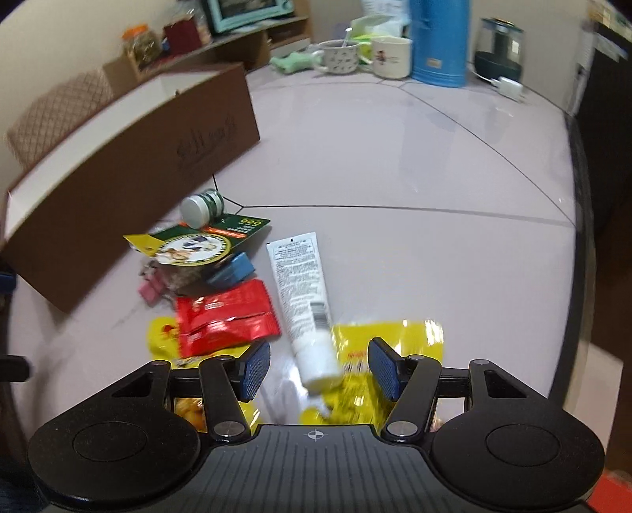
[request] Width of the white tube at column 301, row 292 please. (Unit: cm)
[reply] Looks like 3.2 centimetres.
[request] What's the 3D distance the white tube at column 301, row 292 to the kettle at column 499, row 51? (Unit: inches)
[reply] Close to 26.9 inches.
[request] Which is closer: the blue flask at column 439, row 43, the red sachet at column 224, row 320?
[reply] Looks like the red sachet.
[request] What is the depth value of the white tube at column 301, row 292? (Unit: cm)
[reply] 21.1 centimetres or so.
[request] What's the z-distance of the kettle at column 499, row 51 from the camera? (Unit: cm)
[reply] Roughly 41.2 centimetres.
